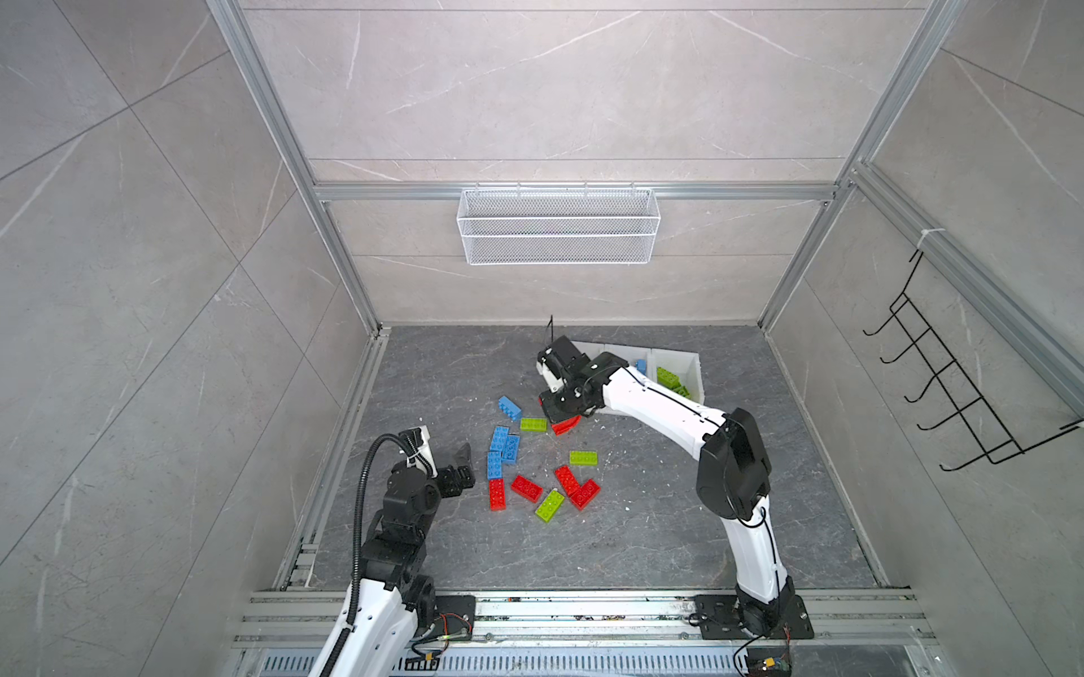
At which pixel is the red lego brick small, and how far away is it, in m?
(529, 489), 0.891 m
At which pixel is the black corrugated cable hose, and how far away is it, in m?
(393, 436), 0.626 m
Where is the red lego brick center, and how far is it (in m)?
(564, 475), 0.911 m
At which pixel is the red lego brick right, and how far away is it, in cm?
(585, 493), 88.7 cm
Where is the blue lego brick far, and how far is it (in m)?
(512, 410), 1.011 m
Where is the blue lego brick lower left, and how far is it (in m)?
(495, 457), 0.939 m
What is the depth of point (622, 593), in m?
0.783
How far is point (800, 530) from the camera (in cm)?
85.7
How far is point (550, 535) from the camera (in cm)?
84.9
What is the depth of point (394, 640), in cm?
59.2
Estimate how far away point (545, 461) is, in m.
0.952
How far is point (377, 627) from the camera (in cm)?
52.2
